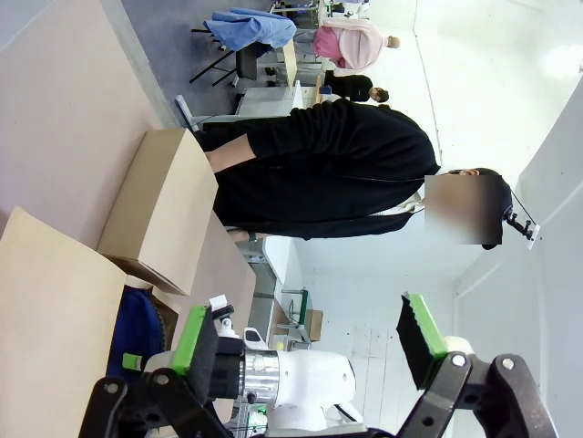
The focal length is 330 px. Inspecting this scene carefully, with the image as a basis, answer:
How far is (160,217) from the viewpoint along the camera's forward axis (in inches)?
18.64

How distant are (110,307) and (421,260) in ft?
12.264

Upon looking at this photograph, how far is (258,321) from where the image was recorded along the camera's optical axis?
7.164 ft

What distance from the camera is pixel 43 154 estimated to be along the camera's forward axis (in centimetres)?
32.4

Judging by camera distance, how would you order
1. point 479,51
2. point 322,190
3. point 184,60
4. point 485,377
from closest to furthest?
point 485,377 → point 322,190 → point 184,60 → point 479,51

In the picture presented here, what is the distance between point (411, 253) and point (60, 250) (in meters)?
3.658

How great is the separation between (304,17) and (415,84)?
1.327 metres

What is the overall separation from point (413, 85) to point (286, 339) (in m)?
2.733

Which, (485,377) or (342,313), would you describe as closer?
(485,377)

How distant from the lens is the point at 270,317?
201.5 cm

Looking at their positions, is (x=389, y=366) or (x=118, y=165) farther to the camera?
(x=389, y=366)

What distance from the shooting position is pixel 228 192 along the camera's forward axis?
92.9cm

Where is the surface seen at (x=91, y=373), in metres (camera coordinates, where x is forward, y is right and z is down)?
(0.317, -0.240, 0.180)

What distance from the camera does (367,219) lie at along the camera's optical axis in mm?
940

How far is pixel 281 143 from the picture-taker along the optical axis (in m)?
0.801

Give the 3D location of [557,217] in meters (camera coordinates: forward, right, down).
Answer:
(1.994, 2.094, -0.049)

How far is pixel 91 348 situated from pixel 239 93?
2738mm

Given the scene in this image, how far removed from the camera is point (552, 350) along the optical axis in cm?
168.6

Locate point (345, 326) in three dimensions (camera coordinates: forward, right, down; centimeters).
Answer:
(380.4, 65.2, 122.6)

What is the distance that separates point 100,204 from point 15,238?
8.78 inches

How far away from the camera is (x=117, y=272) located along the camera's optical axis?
37.6 cm

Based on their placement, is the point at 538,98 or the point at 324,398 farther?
the point at 538,98

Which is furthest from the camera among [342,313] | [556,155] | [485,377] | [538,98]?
[342,313]
